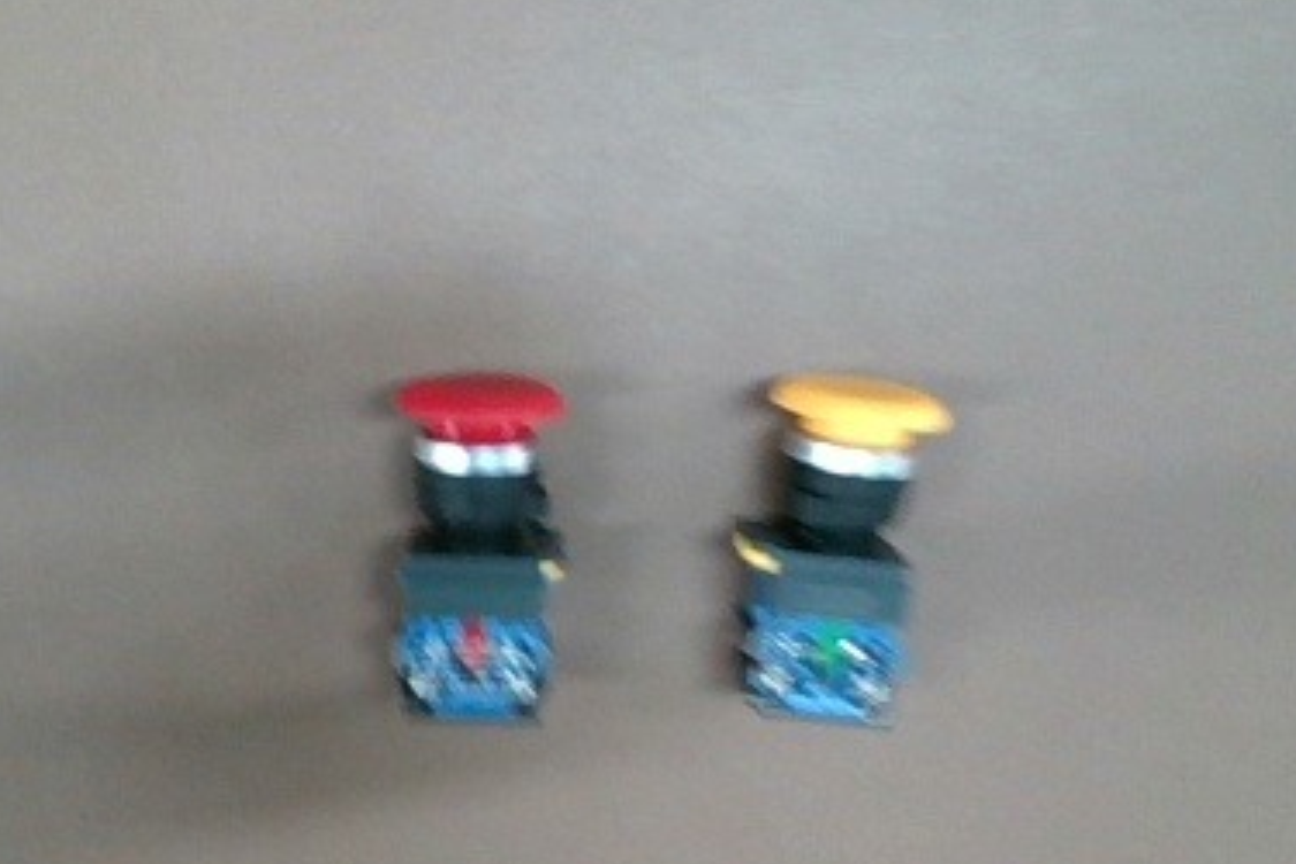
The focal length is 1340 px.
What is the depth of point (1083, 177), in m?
0.31
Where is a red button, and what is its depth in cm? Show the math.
Position in the image: (471, 409)
Edges: (399, 409), (565, 409)
Size in the image = 565 - 399 = 166 px
Actual size: about 3.7 cm
Distance = focal length * actual size / size in the image = 1340 * 3.7 / 166 = 29.9 cm
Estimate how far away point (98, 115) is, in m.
0.31
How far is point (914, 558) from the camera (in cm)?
33.4
